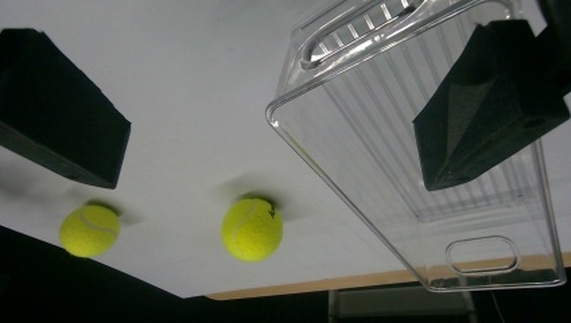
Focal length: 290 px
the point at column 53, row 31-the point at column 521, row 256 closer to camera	the point at column 53, row 31
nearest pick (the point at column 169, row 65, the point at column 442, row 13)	the point at column 442, row 13
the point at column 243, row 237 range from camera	289 millimetres
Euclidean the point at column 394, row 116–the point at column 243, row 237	179 millimetres
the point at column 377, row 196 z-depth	237 millimetres
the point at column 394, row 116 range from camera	217 millimetres
